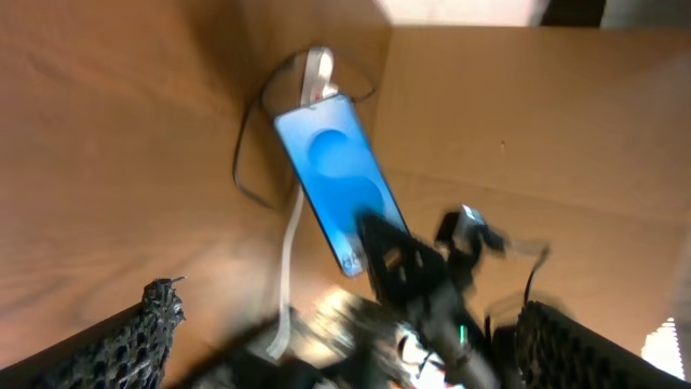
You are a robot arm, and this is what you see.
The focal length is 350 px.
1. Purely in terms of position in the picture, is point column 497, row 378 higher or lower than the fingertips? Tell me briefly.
Point column 497, row 378 is lower in the picture.
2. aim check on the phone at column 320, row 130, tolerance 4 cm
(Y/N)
Y.
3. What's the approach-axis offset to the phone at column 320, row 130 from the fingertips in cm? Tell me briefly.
Estimated 21.9 cm.
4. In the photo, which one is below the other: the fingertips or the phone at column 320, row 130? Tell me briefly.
In the photo, the fingertips are below the phone at column 320, row 130.
